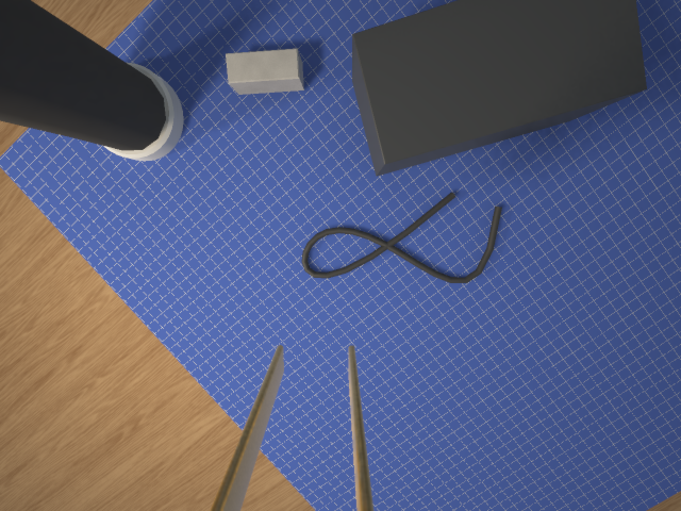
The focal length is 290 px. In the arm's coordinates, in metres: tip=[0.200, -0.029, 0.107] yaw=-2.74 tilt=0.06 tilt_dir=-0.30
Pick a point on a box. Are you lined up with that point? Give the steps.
Box: pixel (490, 73)
Spot straight below the gripper: (335, 276)
Error right in the image ≈ 0.119 m
Error up in the image ≈ 0.173 m
Image right, in the arm's axes = (cos(yaw), sin(yaw)) = (cos(-2.74), sin(-2.74)) = (-0.920, -0.391)
Image up, in the arm's axes = (-sin(yaw), cos(yaw)) = (0.391, -0.920)
Move = error right * image right + error up * image up = 0.119 * (-0.920, -0.391) + 0.173 * (0.391, -0.920) = (-0.042, -0.206) m
Goal = tip + move = (0.200, -0.029) + (-0.042, -0.206) = (0.158, -0.235) m
Length of the move = sqrt((-0.042)^2 + (-0.206)^2) = 0.210 m
Lined up (within 0.02 m)? 0.210 >= 0.02, so no
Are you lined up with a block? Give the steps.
Block: pixel (265, 71)
Spot straight below the gripper: (335, 276)
Error right in the image ≈ -0.063 m
Error up in the image ≈ 0.199 m
Image right, in the arm's axes = (cos(yaw), sin(yaw)) = (cos(-2.74), sin(-2.74)) = (-0.920, -0.391)
Image up, in the arm's axes = (-sin(yaw), cos(yaw)) = (0.391, -0.920)
Move = error right * image right + error up * image up = -0.063 * (-0.920, -0.391) + 0.199 * (0.391, -0.920) = (0.136, -0.158) m
Goal = tip + move = (0.200, -0.029) + (0.136, -0.158) = (0.336, -0.187) m
Length of the move = sqrt(0.136^2 + (-0.158)^2) = 0.208 m
Lined up (within 0.02 m)? 0.208 >= 0.02, so no
